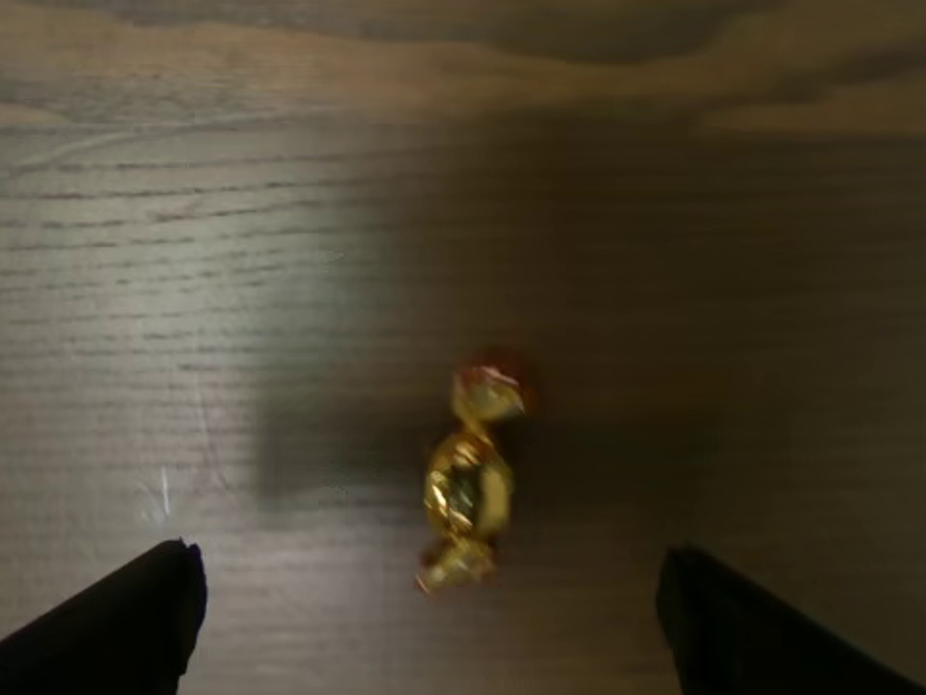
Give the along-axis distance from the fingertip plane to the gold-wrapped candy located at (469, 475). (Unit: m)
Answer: about 0.039 m
